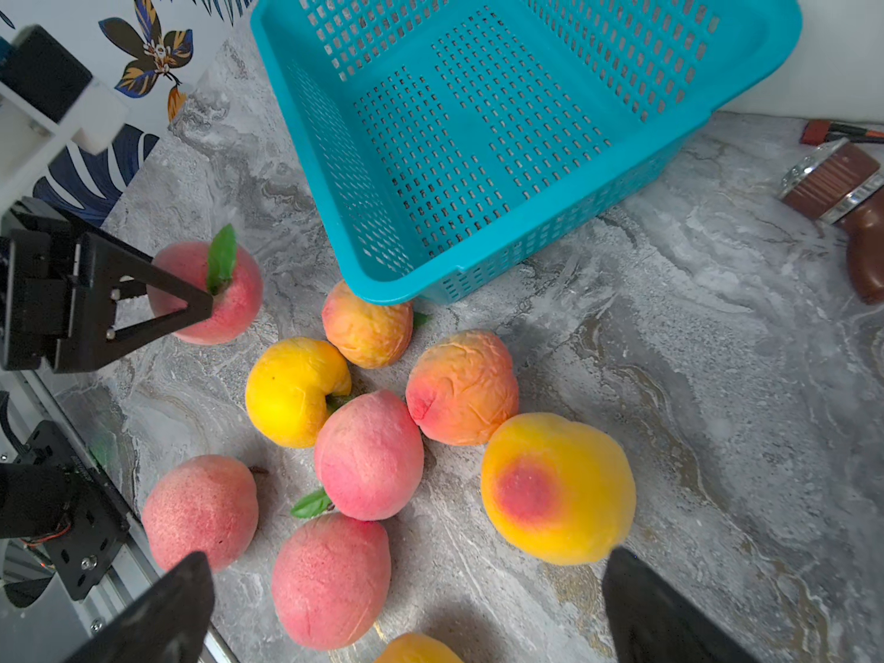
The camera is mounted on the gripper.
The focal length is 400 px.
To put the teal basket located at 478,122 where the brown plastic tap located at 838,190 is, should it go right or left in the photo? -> right
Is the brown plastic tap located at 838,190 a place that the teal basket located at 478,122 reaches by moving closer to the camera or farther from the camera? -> closer
